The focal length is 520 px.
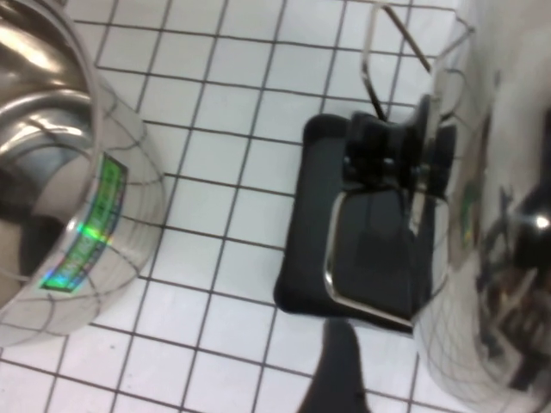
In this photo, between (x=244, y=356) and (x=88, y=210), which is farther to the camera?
(x=244, y=356)

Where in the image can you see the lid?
(482, 259)

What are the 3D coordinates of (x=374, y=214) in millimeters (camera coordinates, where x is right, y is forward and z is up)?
(72, 374, 2)

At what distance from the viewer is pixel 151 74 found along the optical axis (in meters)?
0.43

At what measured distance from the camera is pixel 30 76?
1.337ft

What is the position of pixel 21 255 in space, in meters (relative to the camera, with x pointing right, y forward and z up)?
(-0.194, 0.406, -0.029)

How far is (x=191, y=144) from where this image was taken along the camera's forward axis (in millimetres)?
408

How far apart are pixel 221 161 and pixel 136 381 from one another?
171 mm

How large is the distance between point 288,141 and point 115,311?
180 millimetres

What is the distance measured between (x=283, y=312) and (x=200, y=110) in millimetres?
172

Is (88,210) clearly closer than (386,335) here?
Yes

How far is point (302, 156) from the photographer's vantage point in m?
0.38

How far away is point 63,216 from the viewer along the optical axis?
40.7cm

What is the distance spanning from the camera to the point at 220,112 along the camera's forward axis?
0.41 m

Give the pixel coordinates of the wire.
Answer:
[332,249]

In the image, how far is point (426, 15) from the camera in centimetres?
40.2

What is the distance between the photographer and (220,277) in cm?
37.8

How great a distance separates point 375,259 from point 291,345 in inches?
3.30

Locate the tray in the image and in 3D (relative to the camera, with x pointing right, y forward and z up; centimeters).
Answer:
(310, 223), at (2.7, 37.9, -0.4)
